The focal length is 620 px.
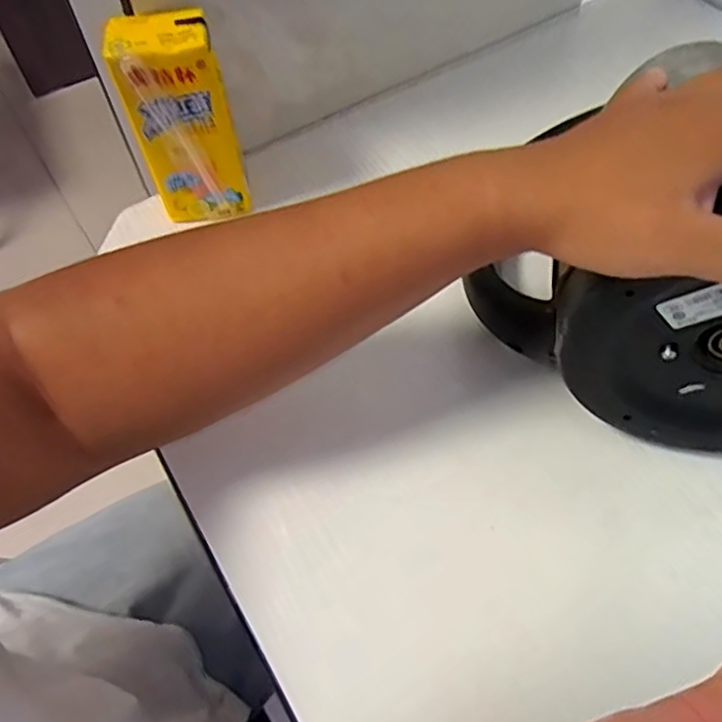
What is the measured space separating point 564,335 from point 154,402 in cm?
17.8

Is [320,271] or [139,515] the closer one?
[320,271]

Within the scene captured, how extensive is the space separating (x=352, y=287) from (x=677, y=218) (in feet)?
0.387

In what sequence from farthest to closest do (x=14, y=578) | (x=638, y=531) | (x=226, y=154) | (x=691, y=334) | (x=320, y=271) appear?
1. (x=14, y=578)
2. (x=226, y=154)
3. (x=638, y=531)
4. (x=691, y=334)
5. (x=320, y=271)

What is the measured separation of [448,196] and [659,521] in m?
0.209

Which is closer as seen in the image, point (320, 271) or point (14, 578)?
point (320, 271)

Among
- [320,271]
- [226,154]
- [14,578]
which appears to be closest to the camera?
[320,271]

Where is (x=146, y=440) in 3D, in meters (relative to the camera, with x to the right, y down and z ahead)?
(-0.095, 0.035, 0.280)

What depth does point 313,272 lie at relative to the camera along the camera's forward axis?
23.6 cm

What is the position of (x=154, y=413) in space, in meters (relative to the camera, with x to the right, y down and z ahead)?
(-0.084, 0.021, 0.258)

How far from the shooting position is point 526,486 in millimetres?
334

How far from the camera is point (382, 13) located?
0.430m

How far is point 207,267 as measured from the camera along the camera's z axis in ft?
0.801

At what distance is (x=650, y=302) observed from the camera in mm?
258

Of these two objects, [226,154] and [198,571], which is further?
[198,571]

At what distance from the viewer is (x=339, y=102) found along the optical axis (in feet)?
1.561

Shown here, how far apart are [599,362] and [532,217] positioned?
99mm

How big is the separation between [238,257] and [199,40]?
0.155 m

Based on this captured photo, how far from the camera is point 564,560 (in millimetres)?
323

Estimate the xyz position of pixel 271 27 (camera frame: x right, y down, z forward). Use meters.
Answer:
(-0.059, -0.218, 0.389)

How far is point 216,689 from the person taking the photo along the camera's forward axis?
484 mm

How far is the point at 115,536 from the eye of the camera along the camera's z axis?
49.8 cm
